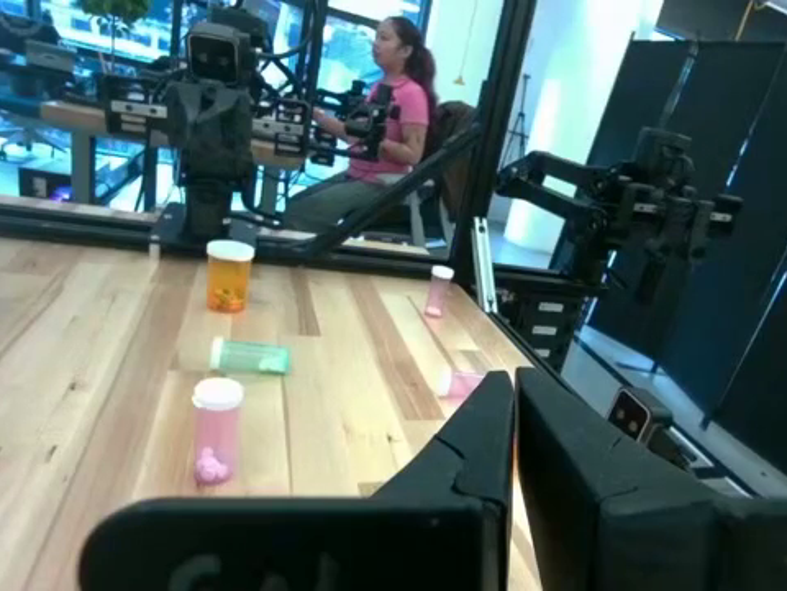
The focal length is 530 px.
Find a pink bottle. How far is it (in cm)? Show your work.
Pixel: (217, 393)
Edge pixels: (218, 378), (218, 483)
Size in the image = 483 - 378 = 105 px
Real size ≈ 6.7 cm
Distance = focal length * real size / size in the image = 530 * 6.7 / 105 = 33.8 cm
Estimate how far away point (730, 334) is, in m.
2.517
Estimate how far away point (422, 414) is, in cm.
45.9
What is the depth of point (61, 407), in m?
0.361
